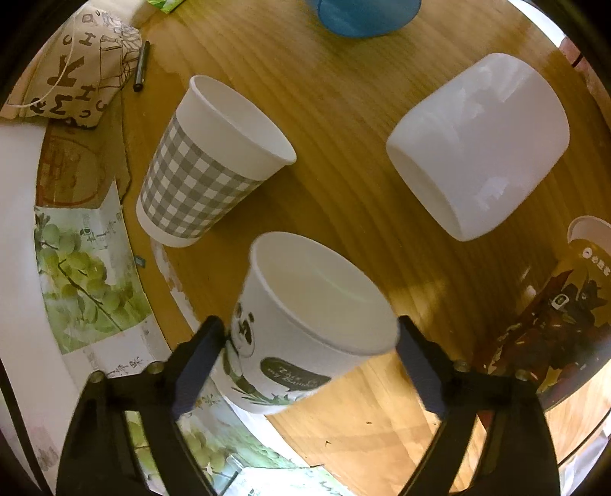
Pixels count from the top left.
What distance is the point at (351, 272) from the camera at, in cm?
approx. 11.8 cm
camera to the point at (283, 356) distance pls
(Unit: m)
approx. 0.076 m
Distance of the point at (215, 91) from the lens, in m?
approx. 0.104 m
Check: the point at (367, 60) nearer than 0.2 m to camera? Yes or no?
yes
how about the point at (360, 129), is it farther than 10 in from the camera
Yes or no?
no
